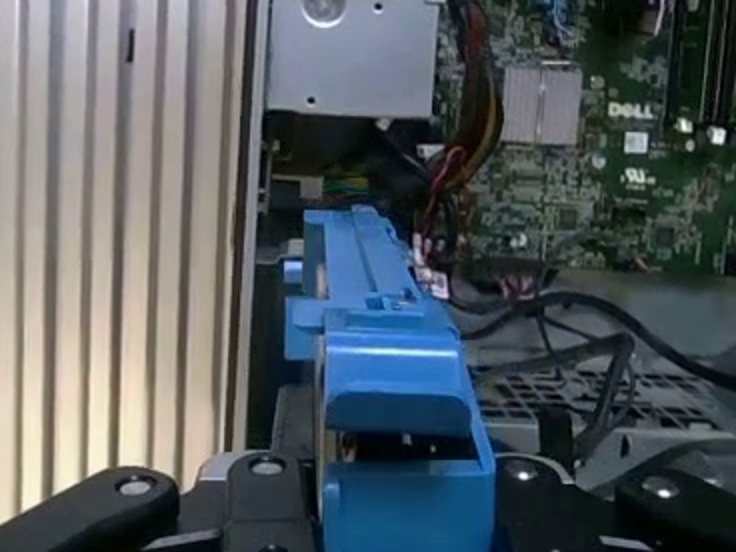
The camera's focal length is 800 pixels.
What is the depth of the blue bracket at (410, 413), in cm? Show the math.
Actual size ≈ 2.0 cm
Opposite edges: (325, 429), (475, 401)
Apparent size = √((475 − 325)² + (429 − 401)²) = 153 px
Distance from the camera = focal length × actual size / apparent size = 800 × 2.0 / 153 = 10.5 cm
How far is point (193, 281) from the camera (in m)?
0.483
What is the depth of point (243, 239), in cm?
30.0
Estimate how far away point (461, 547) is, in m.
0.103
